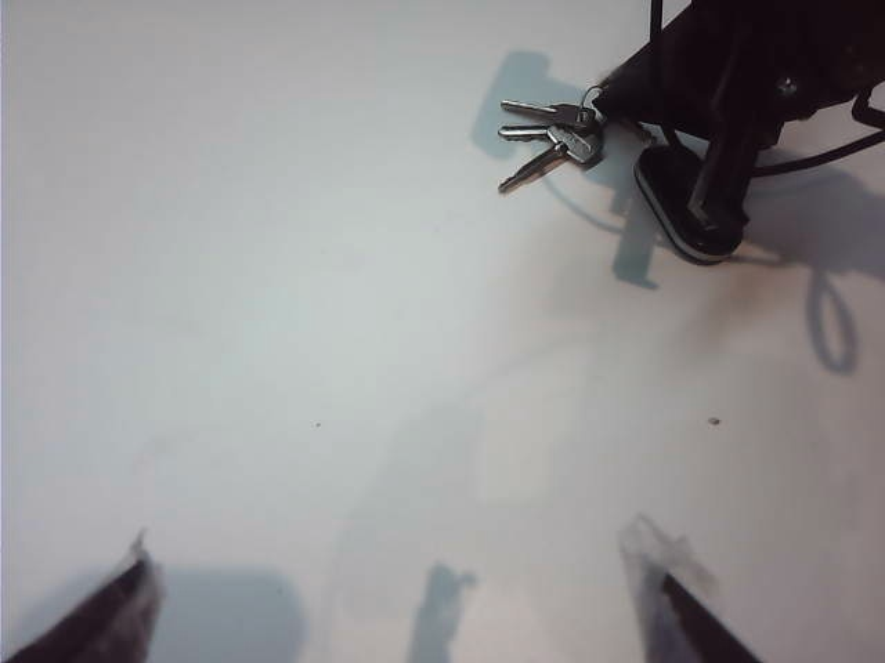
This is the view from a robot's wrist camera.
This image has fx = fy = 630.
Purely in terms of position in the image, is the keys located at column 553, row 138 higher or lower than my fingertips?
higher

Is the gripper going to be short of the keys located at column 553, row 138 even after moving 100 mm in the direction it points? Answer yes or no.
yes

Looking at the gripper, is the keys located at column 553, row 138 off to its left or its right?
right

